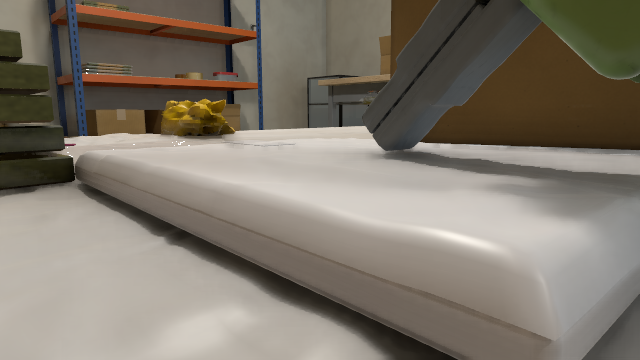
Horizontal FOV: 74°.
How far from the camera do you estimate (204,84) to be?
272.8 centimetres

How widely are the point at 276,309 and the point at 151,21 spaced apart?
2.74 metres

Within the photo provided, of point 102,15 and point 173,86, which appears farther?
point 173,86

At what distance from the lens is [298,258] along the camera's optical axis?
8.6 cm

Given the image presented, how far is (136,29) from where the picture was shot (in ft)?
9.18

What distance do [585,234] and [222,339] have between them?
2.47 inches

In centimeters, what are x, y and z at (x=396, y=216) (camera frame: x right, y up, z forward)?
(1.4, -0.7, 8.0)

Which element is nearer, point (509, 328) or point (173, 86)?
point (509, 328)

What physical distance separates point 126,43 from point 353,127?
2.33 metres

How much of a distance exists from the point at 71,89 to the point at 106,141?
243.0 cm

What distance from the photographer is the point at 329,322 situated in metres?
0.07

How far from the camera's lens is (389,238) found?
72mm

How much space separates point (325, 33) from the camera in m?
3.96

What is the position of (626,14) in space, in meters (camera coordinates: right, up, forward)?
(0.078, 0.042, 0.108)

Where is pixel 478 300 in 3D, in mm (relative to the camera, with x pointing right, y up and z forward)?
(21, -16, 57)

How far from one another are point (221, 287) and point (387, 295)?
3.8 cm

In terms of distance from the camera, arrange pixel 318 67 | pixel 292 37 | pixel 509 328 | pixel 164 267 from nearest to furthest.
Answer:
pixel 509 328 < pixel 164 267 < pixel 292 37 < pixel 318 67

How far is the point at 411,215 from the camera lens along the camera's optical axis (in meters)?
0.08

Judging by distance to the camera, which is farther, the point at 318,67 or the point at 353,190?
the point at 318,67

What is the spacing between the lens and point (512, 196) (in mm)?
93

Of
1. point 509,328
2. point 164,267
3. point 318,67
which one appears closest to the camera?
point 509,328

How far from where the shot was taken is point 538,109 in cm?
39.7

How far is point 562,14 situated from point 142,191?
0.14 meters
